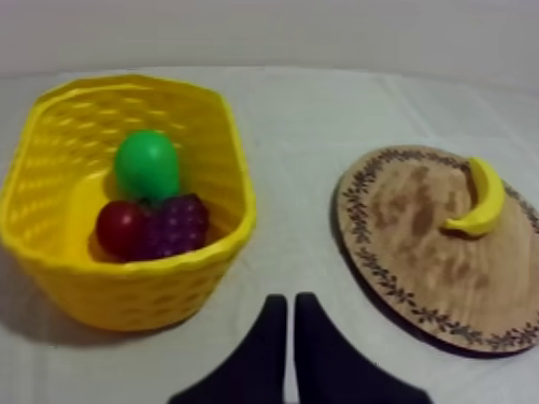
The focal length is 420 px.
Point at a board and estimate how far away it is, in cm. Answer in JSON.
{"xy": [459, 280], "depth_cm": 36.2}
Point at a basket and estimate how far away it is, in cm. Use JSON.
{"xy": [125, 302], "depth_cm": 25.8}
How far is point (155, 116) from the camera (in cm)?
40.3
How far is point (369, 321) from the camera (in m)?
0.344
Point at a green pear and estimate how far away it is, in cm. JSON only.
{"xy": [146, 163], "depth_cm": 36.3}
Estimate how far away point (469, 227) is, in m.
0.410
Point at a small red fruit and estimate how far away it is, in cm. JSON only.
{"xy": [122, 227], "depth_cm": 32.3}
